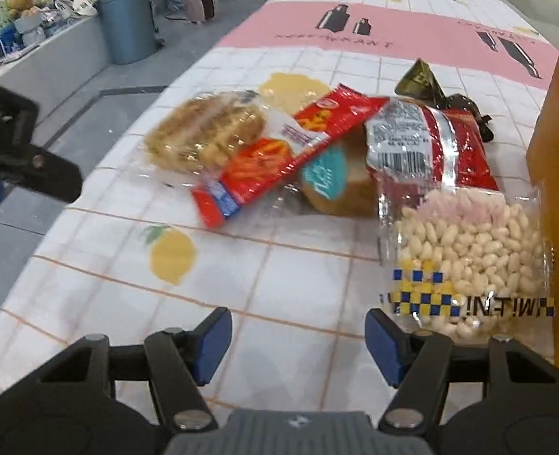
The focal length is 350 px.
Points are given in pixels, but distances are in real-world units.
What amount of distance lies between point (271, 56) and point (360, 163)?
266mm

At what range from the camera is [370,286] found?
188 mm

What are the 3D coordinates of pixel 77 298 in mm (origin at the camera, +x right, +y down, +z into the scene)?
(-126, 43, 196)

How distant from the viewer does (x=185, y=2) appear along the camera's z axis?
1862 mm

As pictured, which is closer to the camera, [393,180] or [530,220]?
[530,220]

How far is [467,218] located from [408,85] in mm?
175

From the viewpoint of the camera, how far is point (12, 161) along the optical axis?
0.284 feet

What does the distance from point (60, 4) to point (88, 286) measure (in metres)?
1.880

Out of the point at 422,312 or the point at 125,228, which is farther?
the point at 125,228

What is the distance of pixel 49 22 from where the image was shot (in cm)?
123.6

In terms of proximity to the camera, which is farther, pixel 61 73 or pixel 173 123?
pixel 61 73

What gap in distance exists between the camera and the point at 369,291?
186 millimetres

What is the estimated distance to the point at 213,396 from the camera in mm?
154

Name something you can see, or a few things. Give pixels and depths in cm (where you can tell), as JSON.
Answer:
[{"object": "clear plastic snack wrappers", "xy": [469, 241]}, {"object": "small pink heater", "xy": [201, 4], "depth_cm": 180.4}, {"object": "blue-grey bin", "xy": [126, 23], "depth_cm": 142.8}, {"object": "teddy bear", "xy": [20, 0]}]

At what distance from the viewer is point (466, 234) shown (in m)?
0.151

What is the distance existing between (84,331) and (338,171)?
6.97 inches

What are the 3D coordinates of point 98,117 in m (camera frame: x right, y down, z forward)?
(-0.691, -0.416, 1.211)

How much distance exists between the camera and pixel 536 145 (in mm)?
231
